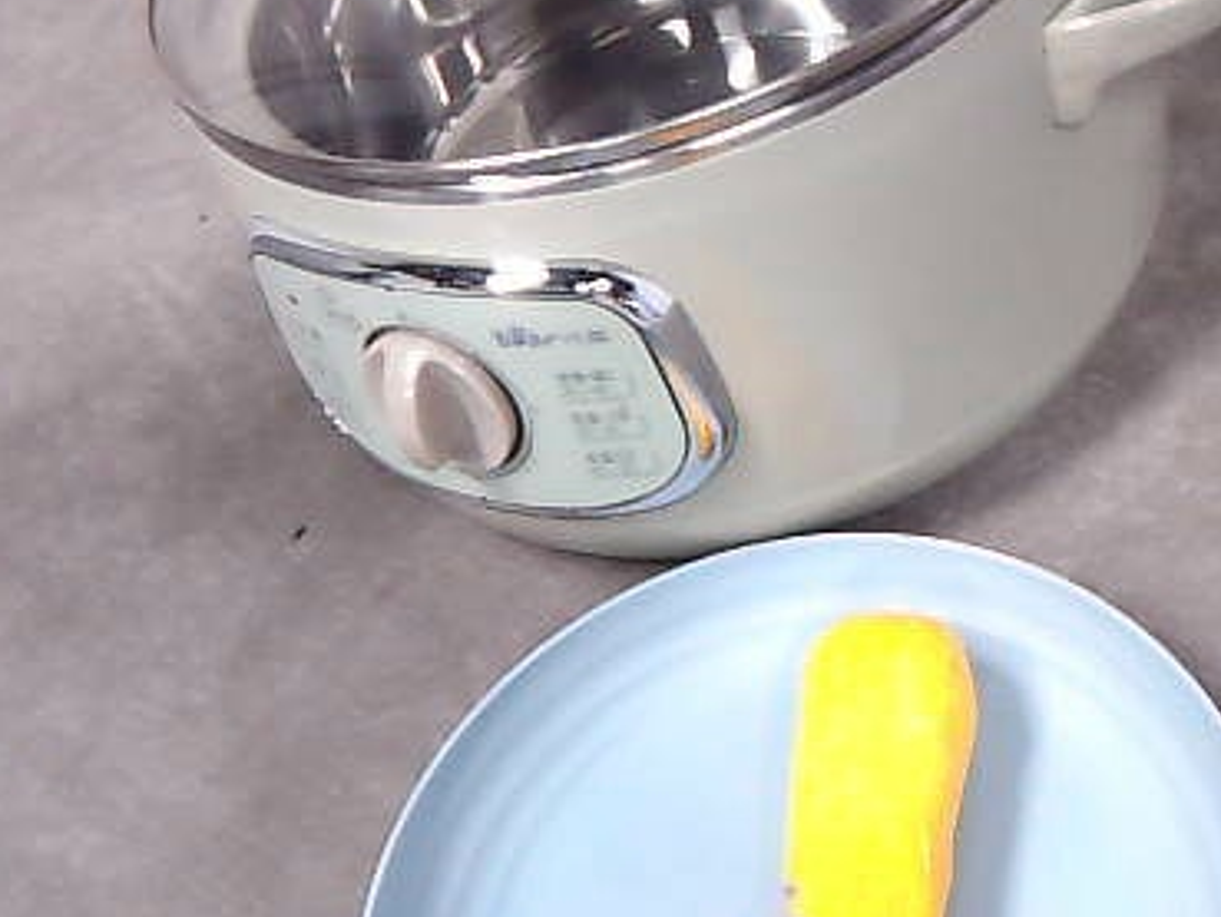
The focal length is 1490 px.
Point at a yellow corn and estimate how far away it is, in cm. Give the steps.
Position in the image: (881, 812)
Edges: (790, 813), (957, 834)
Apparent size = √((957 - 790)² + (834 - 813)²) = 168 px
Real size ≈ 3.7 cm
Depth = focal length × real size / apparent size = 1490 × 3.7 / 168 = 32.8 cm
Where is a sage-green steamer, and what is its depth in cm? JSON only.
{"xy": [782, 292], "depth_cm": 31.9}
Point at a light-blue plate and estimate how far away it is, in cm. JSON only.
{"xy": [557, 888], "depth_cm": 35.9}
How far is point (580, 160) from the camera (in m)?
0.294
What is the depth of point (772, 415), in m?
0.344
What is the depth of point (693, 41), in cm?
46.9
